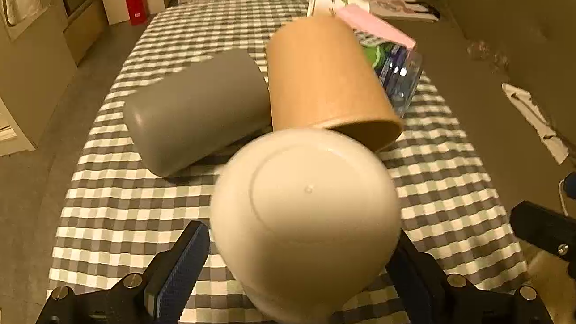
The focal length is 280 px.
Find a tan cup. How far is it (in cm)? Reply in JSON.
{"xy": [324, 82], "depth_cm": 15.3}
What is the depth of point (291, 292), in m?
0.08
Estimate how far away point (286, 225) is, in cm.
8.2
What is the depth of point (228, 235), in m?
0.08
